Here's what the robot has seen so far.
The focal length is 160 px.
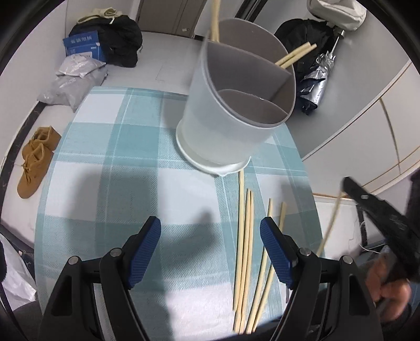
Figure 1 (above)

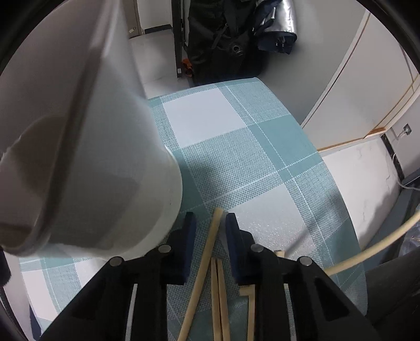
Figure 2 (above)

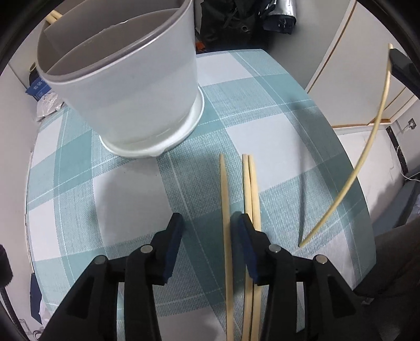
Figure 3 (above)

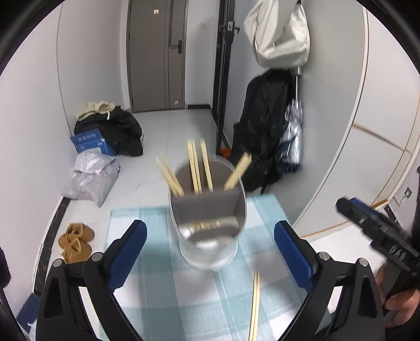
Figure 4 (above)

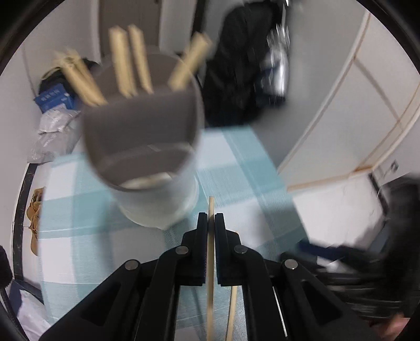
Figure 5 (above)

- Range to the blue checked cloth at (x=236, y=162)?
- approximately 11 in
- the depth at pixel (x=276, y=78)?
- approximately 12 in
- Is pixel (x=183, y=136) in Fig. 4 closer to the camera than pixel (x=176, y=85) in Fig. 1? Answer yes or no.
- no
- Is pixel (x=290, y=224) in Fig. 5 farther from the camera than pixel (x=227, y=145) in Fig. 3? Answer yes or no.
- yes
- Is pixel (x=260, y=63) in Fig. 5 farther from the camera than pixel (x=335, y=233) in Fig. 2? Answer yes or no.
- yes
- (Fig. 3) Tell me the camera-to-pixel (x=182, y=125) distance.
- approximately 5 in
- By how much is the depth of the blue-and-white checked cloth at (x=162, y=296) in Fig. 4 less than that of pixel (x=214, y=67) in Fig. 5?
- 5 in
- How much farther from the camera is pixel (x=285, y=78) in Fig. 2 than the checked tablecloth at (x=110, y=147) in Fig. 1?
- 4 in
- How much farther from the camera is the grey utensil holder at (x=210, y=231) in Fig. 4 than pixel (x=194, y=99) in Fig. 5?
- 3 in
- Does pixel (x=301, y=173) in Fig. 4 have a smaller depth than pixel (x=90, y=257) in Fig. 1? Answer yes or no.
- no
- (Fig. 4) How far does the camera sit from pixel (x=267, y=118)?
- approximately 16 in
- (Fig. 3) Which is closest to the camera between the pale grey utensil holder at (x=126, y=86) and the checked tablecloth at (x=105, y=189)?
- the pale grey utensil holder
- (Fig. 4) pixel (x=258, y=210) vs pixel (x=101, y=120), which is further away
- pixel (x=101, y=120)
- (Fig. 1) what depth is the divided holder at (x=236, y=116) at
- approximately 5 in
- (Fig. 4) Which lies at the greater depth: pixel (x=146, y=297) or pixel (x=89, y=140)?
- pixel (x=89, y=140)
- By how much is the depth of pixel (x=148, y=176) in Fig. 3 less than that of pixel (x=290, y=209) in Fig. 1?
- 4 in
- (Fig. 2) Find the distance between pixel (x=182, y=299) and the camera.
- approximately 4 in
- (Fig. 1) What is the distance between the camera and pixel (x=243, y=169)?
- approximately 9 in
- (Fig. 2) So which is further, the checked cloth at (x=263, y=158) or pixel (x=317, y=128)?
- pixel (x=317, y=128)
